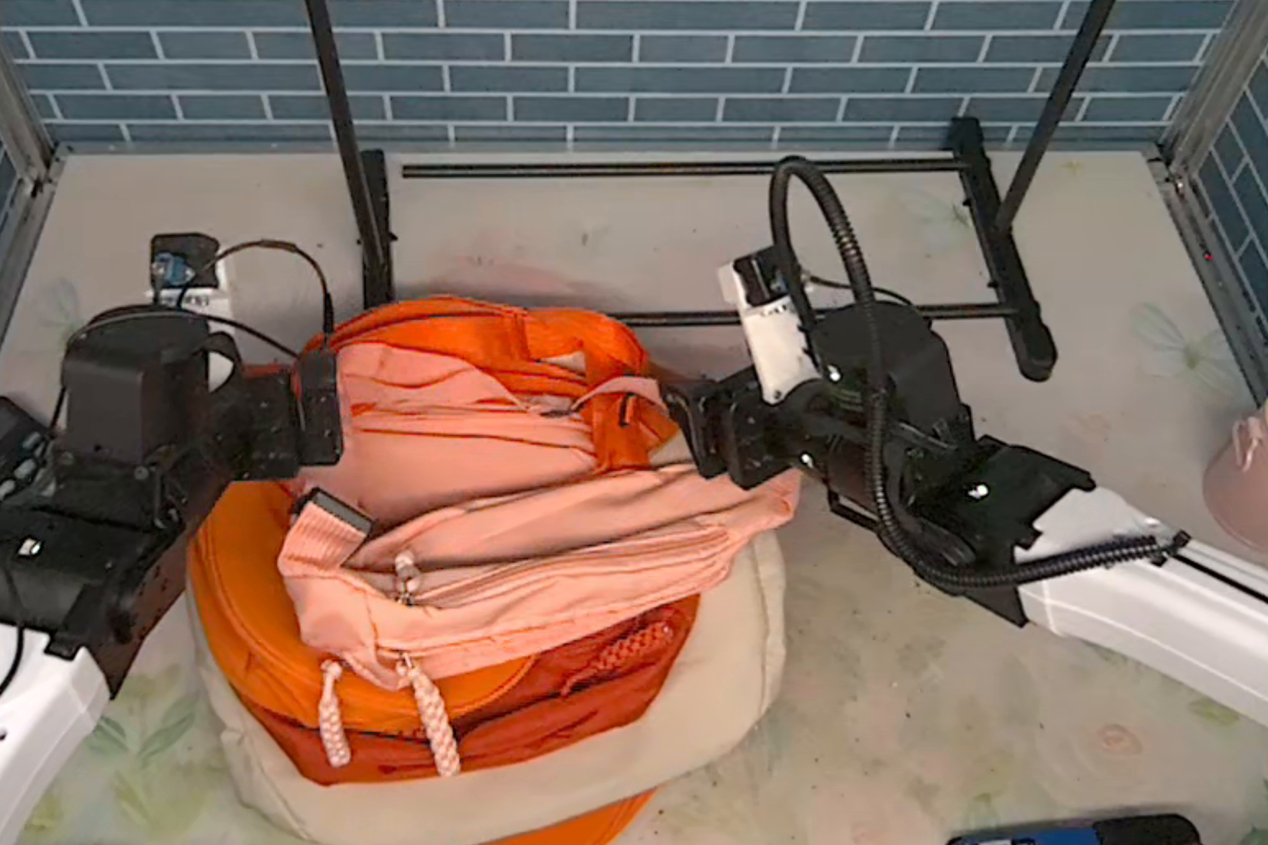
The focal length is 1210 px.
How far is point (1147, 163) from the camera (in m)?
1.25
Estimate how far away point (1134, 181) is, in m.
1.23
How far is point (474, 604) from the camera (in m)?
0.68
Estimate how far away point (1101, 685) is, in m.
0.89
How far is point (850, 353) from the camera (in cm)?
63.5
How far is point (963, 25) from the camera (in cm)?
114.9
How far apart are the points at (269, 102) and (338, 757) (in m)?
0.72
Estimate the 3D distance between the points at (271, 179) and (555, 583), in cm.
67.7
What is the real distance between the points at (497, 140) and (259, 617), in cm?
67.3
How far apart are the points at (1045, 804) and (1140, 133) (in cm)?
72.8
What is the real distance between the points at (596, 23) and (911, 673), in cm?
63.2
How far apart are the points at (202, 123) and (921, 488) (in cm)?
87.0
